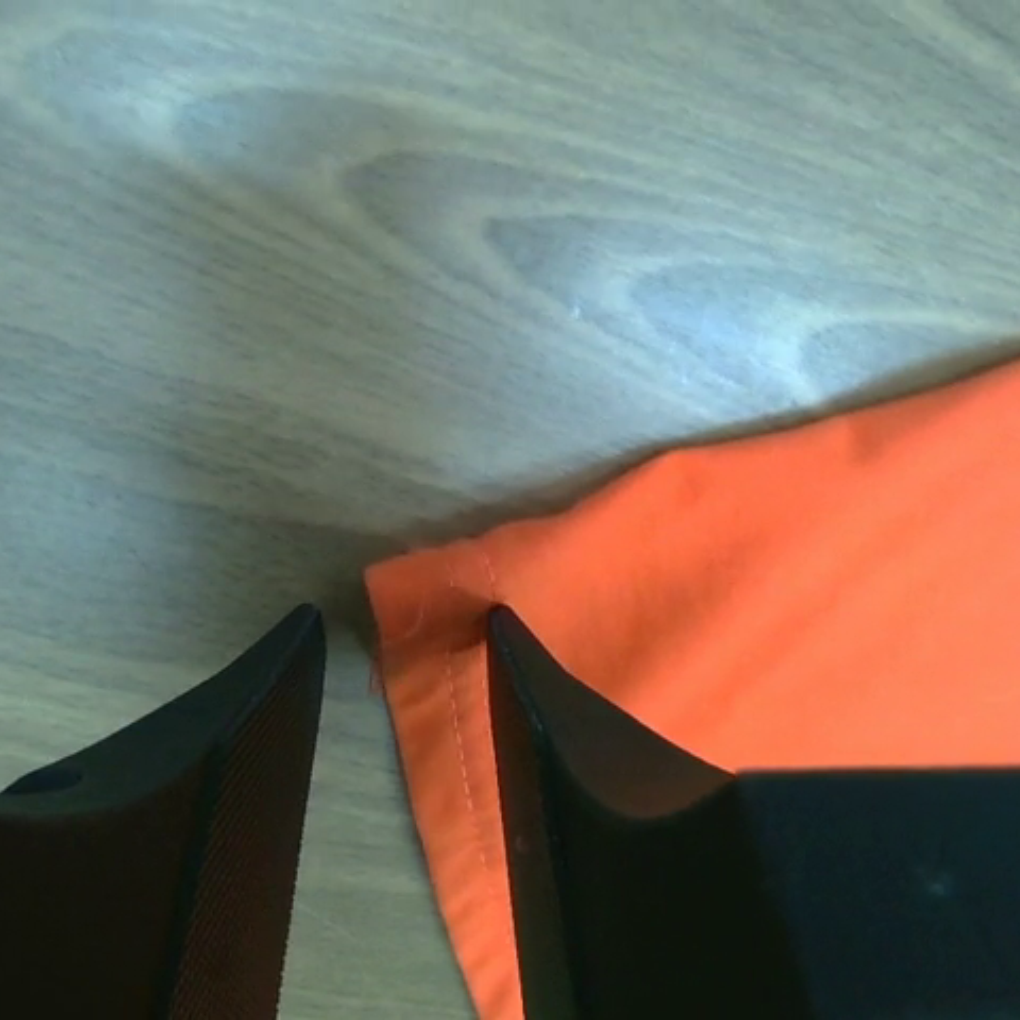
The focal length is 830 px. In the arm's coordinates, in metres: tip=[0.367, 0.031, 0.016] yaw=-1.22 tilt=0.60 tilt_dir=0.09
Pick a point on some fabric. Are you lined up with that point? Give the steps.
Fabric: pixel (870, 585)
Spot straight below the gripper: (400, 606)
Offset right in the picture ≈ 0.097 m
Offset up in the picture ≈ -0.003 m
Picture right, in the arm's axes = (cos(yaw), sin(yaw)) = (cos(-1.22), sin(-1.22)) = (0.344, -0.939)
Picture up, in the arm's axes = (-sin(yaw), cos(yaw)) = (0.939, 0.344)
Move = offset right × picture right + offset up × picture up = 0.097 × (0.344, -0.939) + (-0.003) × (0.939, 0.344) = (0.031, -0.092) m
Goal = tip + move = (0.367, 0.031) + (0.031, -0.092) = (0.398, -0.061) m
Distance to move = √(0.031² + (-0.092)²) = 0.097 m
Lined up (within 0.02 m)? 0.097 ≥ 0.02, so no
